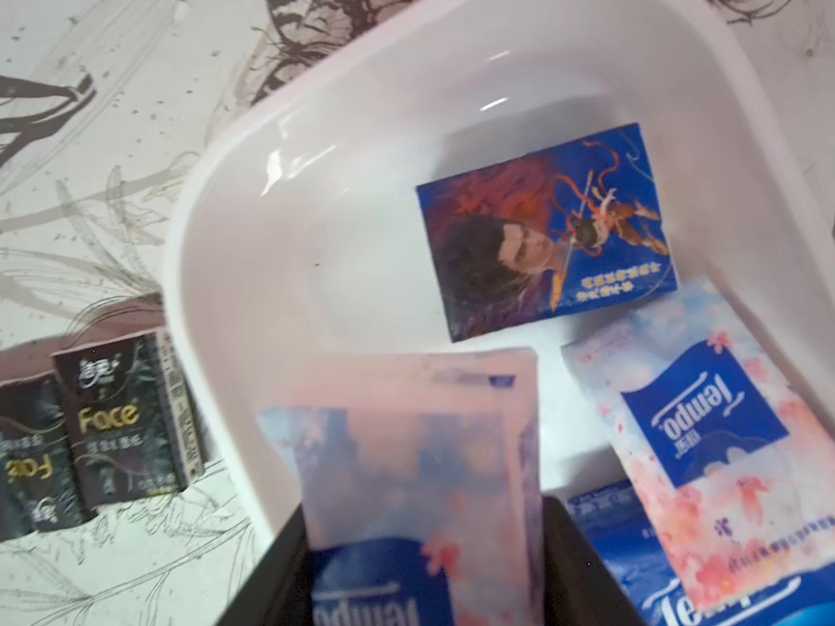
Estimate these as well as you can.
Planning a pinch grasp on the pink Tempo packet at (x=757, y=497): how wide is it?
5.0 centimetres.
How far back from the lens is the pale blue packet at (x=405, y=438)?
6.8 centimetres.
please estimate depth for the pink Tempo packet at (x=757, y=497)
12.5 centimetres.
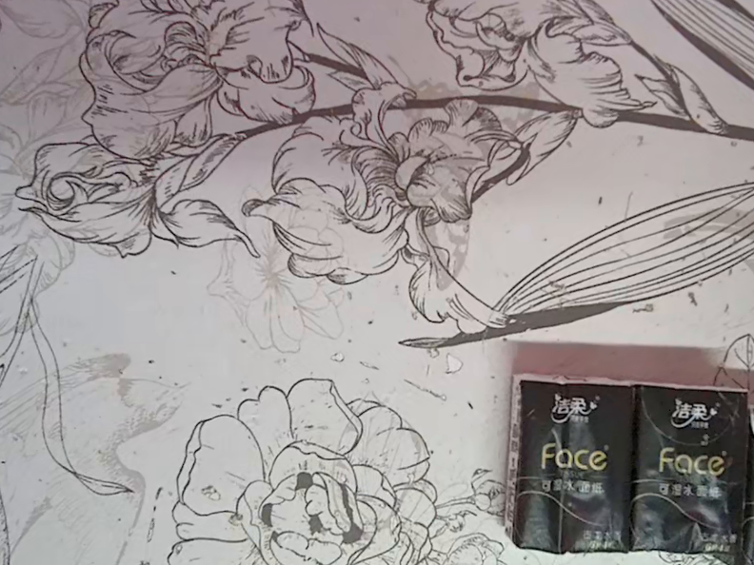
Planning a pinch grasp on the black packet at (x=687, y=421): how wide is it?
4.7 centimetres.
How far back from the lens is the black packet at (x=687, y=421)?
25.3 centimetres.
